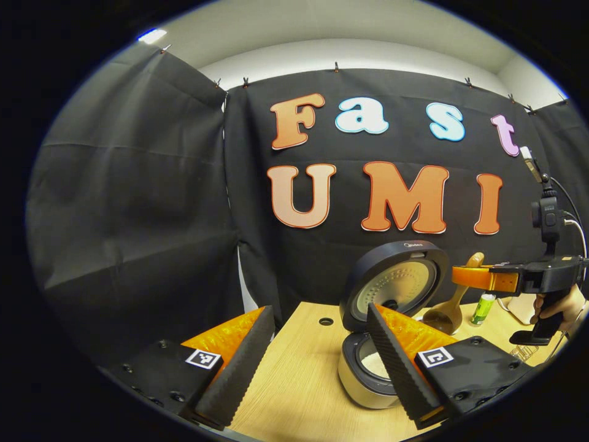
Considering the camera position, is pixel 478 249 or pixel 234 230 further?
pixel 234 230

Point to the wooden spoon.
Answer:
(454, 302)

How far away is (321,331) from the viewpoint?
1.911ft

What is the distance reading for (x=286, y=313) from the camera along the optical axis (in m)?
1.011

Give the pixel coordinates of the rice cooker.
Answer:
(359,383)

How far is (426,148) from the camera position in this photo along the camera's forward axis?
2.002ft

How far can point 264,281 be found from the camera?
1.010 meters

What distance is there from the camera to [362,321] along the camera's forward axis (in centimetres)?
33.9

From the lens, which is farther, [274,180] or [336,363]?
[274,180]

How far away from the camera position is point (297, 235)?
87.1 cm

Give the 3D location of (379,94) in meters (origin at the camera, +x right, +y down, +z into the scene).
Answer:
(0.359, -0.656, 0.647)

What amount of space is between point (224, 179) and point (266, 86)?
0.622m

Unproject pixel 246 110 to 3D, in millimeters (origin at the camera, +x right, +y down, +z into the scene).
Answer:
(-281, -677, 887)

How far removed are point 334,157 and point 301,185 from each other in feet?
0.622

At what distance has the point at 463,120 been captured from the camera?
518mm

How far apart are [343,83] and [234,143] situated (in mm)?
641

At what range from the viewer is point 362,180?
0.714 metres

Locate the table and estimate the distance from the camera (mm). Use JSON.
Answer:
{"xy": [297, 368], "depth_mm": 390}

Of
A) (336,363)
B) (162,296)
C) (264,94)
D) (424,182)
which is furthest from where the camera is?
(264,94)

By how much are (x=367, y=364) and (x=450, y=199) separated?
2.376 feet
